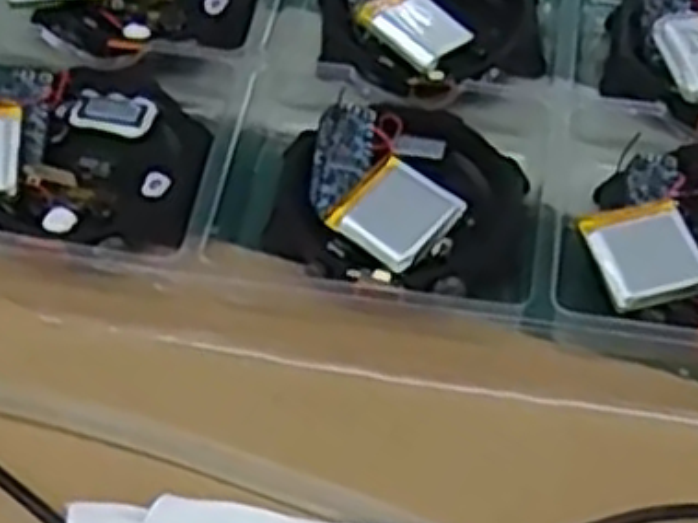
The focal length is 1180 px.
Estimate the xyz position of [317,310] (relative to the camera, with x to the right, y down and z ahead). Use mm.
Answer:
(-6, 10, 244)

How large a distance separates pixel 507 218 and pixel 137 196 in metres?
0.081

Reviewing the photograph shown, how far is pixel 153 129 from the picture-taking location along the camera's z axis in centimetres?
27.5

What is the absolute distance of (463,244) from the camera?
25.1 centimetres

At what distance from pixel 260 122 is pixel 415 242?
2.31 inches

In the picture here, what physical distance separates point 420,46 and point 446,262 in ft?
0.186

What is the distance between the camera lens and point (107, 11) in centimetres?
29.7

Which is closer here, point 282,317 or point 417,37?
point 282,317

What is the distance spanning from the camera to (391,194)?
0.246m

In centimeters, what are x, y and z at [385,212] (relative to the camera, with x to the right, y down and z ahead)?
(0.8, -1.0, 24.4)

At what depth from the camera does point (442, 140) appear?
26.7cm

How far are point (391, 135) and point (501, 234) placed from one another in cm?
3.5

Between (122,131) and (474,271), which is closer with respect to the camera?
(474,271)

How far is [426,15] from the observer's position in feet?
0.921

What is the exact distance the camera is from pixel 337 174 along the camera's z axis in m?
0.258

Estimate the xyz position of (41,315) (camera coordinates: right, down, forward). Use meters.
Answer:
(-0.065, 0.011, 0.253)

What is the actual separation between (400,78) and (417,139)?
0.020m

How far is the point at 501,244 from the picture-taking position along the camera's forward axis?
252 millimetres

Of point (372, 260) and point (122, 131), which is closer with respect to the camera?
point (372, 260)

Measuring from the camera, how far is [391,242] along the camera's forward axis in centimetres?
24.0

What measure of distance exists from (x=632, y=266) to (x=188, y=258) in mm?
89
